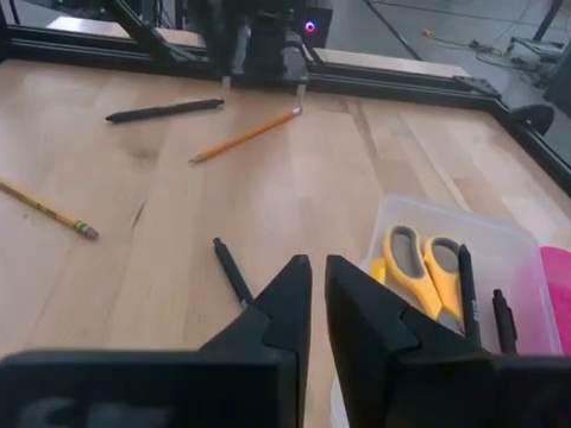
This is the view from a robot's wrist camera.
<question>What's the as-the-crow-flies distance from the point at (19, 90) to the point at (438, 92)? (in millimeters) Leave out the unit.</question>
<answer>575</answer>
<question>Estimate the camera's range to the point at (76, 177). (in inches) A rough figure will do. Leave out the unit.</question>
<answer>14</answer>
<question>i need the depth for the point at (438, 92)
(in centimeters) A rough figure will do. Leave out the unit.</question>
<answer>59</answer>
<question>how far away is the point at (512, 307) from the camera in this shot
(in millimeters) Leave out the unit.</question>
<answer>303</answer>
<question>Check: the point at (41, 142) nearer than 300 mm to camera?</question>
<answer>no</answer>
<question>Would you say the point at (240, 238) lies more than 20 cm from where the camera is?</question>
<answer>yes</answer>
